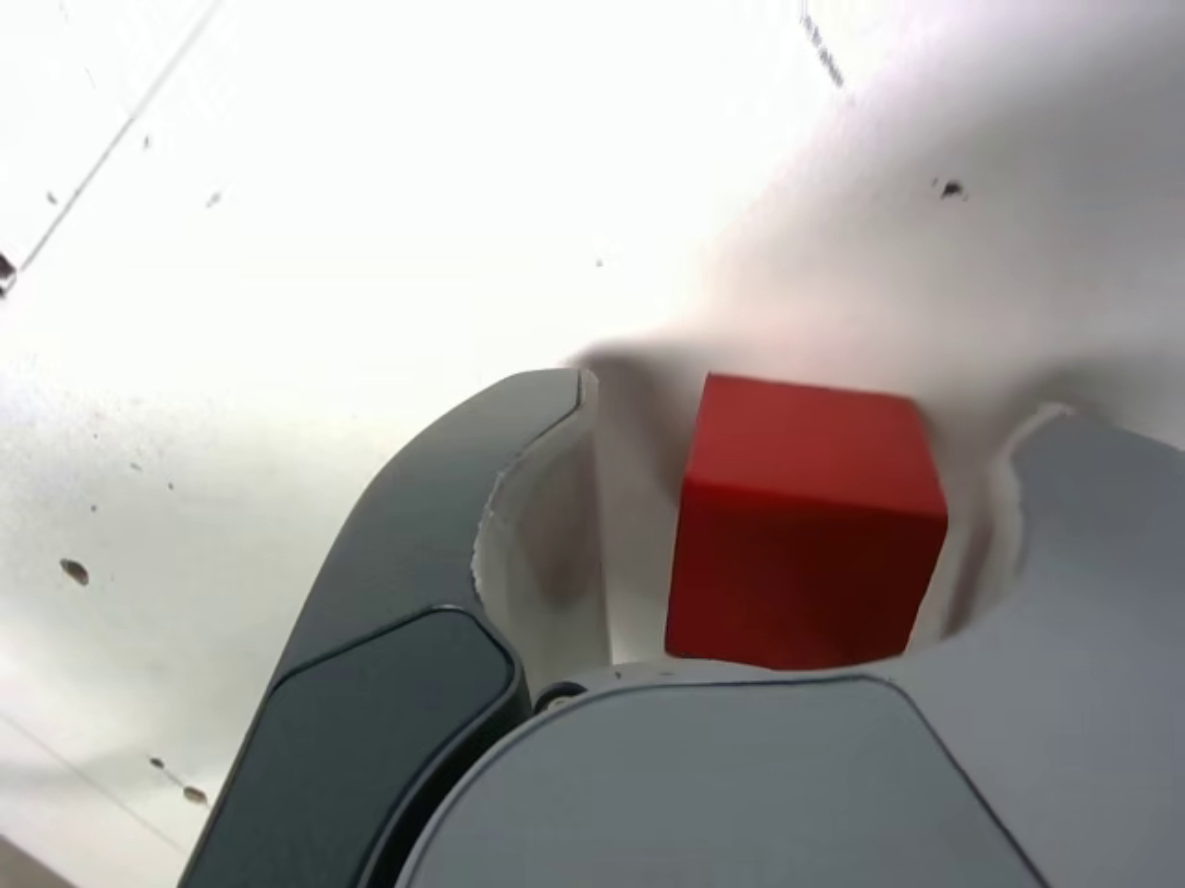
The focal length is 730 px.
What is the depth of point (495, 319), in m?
0.151
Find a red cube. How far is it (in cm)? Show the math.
Pixel: (806, 518)
Edges: (680, 513), (941, 544)
Span in the image = sqrt((941 - 680)^2 + (544 - 513)^2) = 263 px
Actual span ≈ 4.0 cm
Distance = focal length * actual span / span in the image = 730 * 4.0 / 263 = 11.1 cm
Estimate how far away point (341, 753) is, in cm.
6.3
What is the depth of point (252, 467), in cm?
18.9
